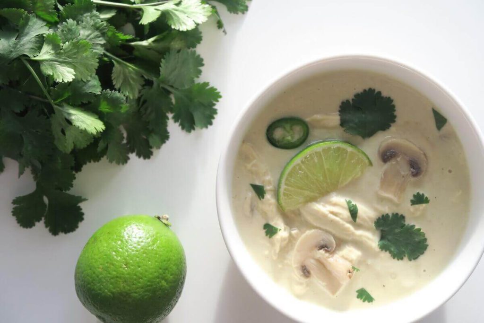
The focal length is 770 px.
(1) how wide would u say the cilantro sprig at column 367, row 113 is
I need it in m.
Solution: roughly 0.029 metres
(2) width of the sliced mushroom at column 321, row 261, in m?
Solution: roughly 0.023 metres
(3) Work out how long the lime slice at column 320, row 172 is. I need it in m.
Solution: roughly 0.048 metres
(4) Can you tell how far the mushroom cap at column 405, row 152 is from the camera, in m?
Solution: roughly 0.392 metres
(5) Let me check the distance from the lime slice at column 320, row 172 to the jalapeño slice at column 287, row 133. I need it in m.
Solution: roughly 0.026 metres
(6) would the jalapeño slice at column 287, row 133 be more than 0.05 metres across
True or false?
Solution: false
